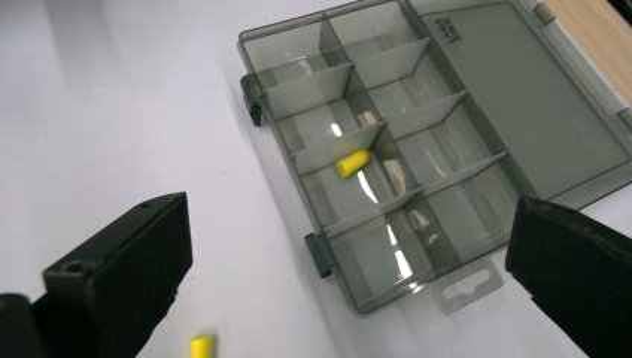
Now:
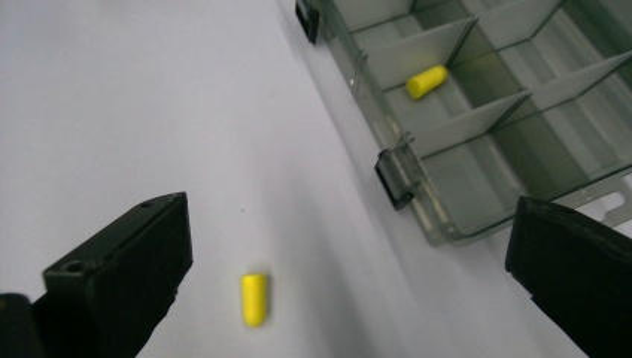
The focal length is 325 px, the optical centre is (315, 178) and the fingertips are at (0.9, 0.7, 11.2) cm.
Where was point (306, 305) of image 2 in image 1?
out of view
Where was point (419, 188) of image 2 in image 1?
[335, 268]
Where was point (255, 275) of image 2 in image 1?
[202, 338]
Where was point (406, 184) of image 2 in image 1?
[326, 263]
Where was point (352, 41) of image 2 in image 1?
[284, 141]
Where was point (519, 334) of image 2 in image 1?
out of view
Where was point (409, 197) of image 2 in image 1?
[328, 274]
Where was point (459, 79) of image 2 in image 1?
[380, 160]
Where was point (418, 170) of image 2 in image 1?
[333, 255]
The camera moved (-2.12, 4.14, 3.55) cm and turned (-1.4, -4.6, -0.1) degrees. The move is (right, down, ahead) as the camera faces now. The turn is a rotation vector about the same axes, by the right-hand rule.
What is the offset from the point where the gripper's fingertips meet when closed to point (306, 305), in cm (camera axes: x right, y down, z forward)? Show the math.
Match in image 1: out of view, so can't triangulate
Estimated depth ≈ 16.3 cm
Right of the camera = (x − centre x) × depth / focal length = (306 − 315) × 16.3 / 325 = -0.5 cm
Down from the camera = (y − centre y) × depth / focal length = (305 − 178) × 16.3 / 325 = 6.4 cm
Offset = (right, down, depth) − fingertips = (-0.5, 6.4, 16.3) − (0.9, 0.7, 11.2) = (-1.4, 5.7, 5.1) cm
Would closing now pinch that exact spot? no
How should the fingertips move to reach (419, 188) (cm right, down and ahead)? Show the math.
Match in image 1: (335, 268)
Lens distortion: small
With the camera's turn undone = (335, 268) rotated by (1.4, 4.6, 0.1) degrees = (361, 260)
Parallax in y = 260 − 188 = 72 px
Pixels from centre = 260 − 178 = 82 px
Depth = (focal length × move down − pixels from centre × move ahead) / parallax = (325 × 4.14 − 82 × 3.55) / 72 = (1345.5 − 291.1) / 72 = 1054.4 / 72 = 14.6 cm
Right of the camera = (x − centre x) × depth / focal length = (419 − 315) × 14.6 / 325 = 4.7 cm
Down from the camera = (y − centre y) × depth / focal length = (188 − 178) × 14.6 / 325 = 0.4 cm
Offset = (right, down, depth) − fingertips = (4.7, 0.4, 14.6) − (0.9, 0.7, 11.2) = (3.8, -0.3, 3.4) cm
Would closing now pinch that exact spot? no
